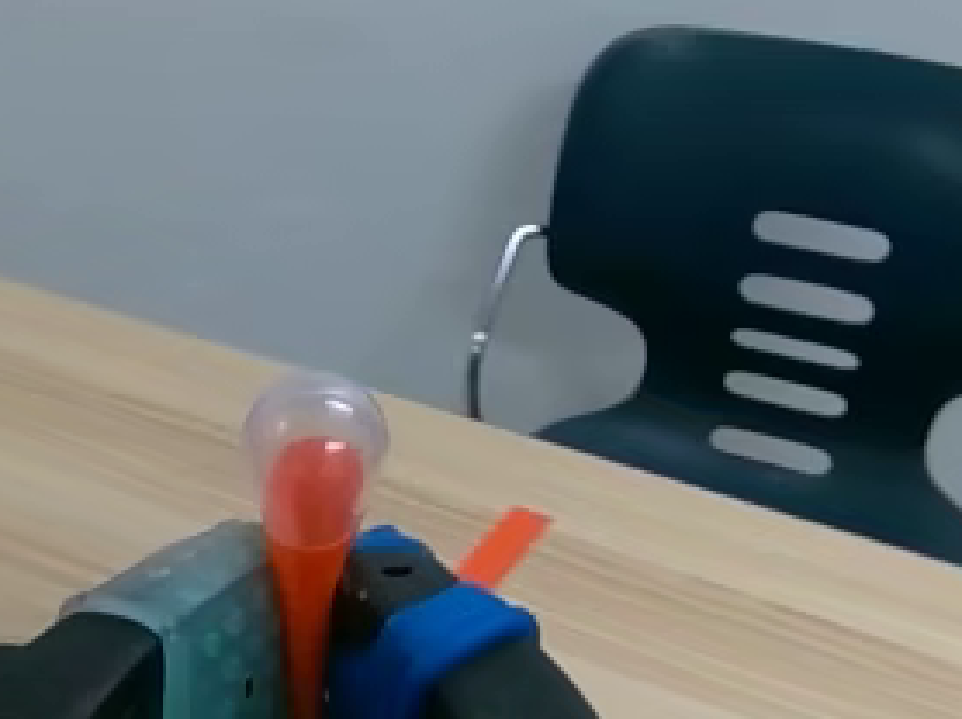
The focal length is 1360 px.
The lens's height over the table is 13.0 inches.
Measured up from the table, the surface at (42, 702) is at 10.5 inches.
